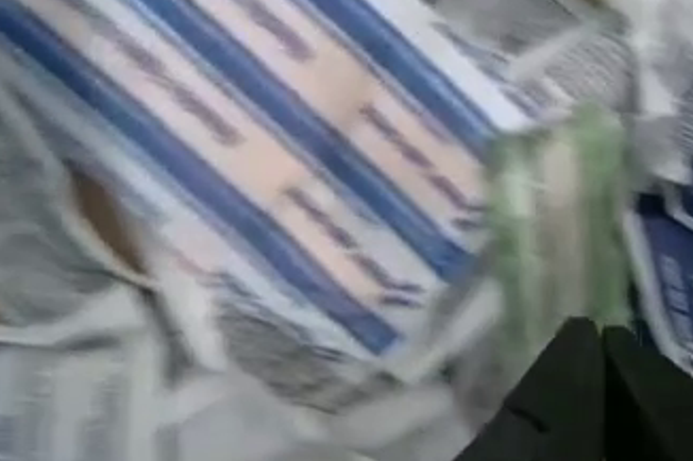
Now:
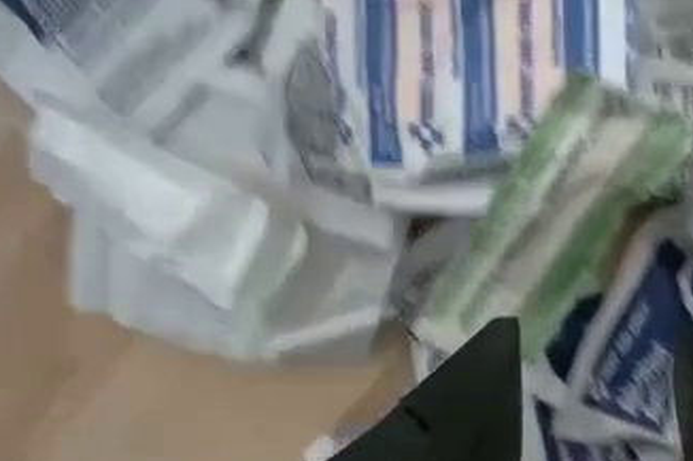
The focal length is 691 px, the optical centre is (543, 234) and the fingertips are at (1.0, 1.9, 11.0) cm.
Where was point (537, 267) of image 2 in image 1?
[576, 304]
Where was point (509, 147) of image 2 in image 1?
[475, 244]
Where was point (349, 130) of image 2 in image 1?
[332, 349]
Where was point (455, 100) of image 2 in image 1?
[396, 246]
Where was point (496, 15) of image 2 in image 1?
[361, 149]
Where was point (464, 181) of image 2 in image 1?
[461, 304]
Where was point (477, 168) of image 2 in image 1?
[464, 285]
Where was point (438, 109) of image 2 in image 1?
[389, 266]
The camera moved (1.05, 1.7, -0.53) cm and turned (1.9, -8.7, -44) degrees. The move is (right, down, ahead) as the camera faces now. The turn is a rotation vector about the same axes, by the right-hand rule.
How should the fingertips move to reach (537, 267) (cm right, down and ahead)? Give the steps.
Same point in image 1: (576, 304)
Lens distortion: small
Corrected for the turn = (576, 304) rotated by (-1.9, 8.7, 44) degrees = (605, 368)
Parallax in y = 368 - 267 = 101 px
Pixels from centre = 368 - 234 = 134 px
Depth = (focal length * move down - pixels from centre * move ahead) / parallax = (691 * 1.7 - 134 * (-0.53)) / 101 = (1174.7 - (-71.02)) / 101 = 1245.72 / 101 = 12.3 cm
Right of the camera = (x - centre x) * depth / focal length = (537 - 543) * 12.3 / 691 = -0.1 cm
Down from the camera = (y - centre y) * depth / focal length = (267 - 234) * 12.3 / 691 = 0.6 cm
Offset = (right, down, depth) - fingertips = (-0.1, 0.6, 12.3) - (1.0, 1.9, 11.0) = (-1.1, -1.3, 1.3) cm
Between the fingers? no
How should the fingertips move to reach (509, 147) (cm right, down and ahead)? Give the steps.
Same point in image 1: (475, 244)
Lens distortion: small
Corrected for the turn = (475, 244) rotated by (-1.9, 8.7, 44) degrees = (574, 253)
Parallax in y = 253 - 147 = 106 px
Pixels from centre = 253 - 234 = 19 px
Depth = (focal length * move down - pixels from centre * move ahead) / parallax = (691 * 1.7 - 19 * (-0.53)) / 106 = (1174.7 - (-10.07)) / 106 = 1184.77 / 106 = 11.2 cm
Right of the camera = (x - centre x) * depth / focal length = (509 - 543) * 11.2 / 691 = -0.6 cm
Down from the camera = (y - centre y) * depth / focal length = (147 - 234) * 11.2 / 691 = -1.4 cm
Offset = (right, down, depth) - fingertips = (-0.6, -1.4, 11.2) - (1.0, 1.9, 11.0) = (-1.6, -3.3, 0.2) cm
Between the fingers? no
